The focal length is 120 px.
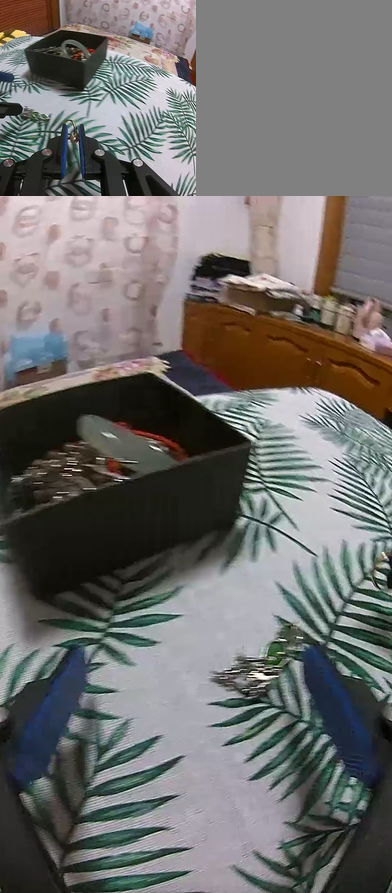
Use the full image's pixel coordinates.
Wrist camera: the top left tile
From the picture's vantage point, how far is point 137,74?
26.3cm

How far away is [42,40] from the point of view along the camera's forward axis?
226 millimetres

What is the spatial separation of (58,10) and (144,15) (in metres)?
1.494

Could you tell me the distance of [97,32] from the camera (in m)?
1.255

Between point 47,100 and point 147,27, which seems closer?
point 47,100

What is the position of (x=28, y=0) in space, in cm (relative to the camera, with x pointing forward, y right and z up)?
(73.2, -57.2, 91.3)

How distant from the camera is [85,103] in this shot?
0.192 m

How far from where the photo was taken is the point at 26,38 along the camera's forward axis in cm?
37.2

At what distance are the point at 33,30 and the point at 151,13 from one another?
5.583 feet

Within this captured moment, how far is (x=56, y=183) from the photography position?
108 mm

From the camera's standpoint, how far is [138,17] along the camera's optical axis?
1.600m

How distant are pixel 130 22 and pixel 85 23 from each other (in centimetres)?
80.7

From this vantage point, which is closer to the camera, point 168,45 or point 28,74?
point 28,74

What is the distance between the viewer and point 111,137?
15.8 cm

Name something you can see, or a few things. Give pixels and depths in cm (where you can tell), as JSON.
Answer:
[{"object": "gold ring", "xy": [71, 130]}, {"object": "leaf-print table", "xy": [143, 103], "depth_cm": 20.7}, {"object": "pale green bangle", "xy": [75, 48]}]

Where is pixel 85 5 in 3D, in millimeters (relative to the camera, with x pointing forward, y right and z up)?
(1694, -129, 1579)

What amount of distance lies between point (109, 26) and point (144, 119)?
6.836 ft

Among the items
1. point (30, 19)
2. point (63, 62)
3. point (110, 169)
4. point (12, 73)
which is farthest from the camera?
point (30, 19)
